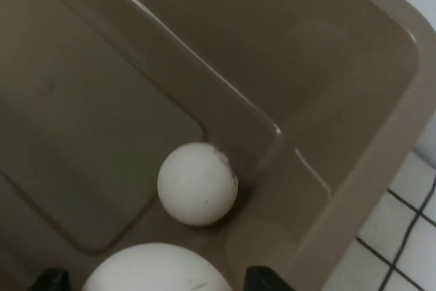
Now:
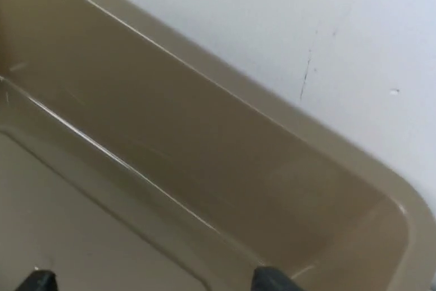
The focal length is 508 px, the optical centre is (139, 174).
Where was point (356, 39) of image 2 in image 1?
out of view
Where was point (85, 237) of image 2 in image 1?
[87, 68]
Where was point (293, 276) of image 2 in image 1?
[290, 126]
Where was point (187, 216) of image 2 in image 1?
[192, 61]
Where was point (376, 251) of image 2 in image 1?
[382, 91]
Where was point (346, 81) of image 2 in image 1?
out of view
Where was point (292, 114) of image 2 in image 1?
out of view
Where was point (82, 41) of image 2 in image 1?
out of view
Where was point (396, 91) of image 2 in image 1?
out of view
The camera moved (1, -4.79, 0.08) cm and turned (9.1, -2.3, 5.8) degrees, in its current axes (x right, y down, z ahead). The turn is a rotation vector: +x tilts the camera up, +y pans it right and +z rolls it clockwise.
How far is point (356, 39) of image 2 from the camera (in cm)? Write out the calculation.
Same point in image 1: out of view, so can't triangulate
Depth ~ 23.1 cm
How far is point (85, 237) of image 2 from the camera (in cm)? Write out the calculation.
Same point in image 1: (87, 68)
Lens distortion: small
With the camera's turn undone = (87, 68) rotated by (-9.1, 2.3, -5.8) degrees = (102, 155)
Shift in y = 155 - 237 = -82 px
Pixels from centre = 155 - 174 = -19 px
Depth = (focal length * move down - pixels from centre * move ahead) / shift = (508 * (-4.79) - (-19) * 0.08) / (-82) = (-2433.32 - (-1.52)) / (-82) = -2431.8 / (-82) = 29.7 cm
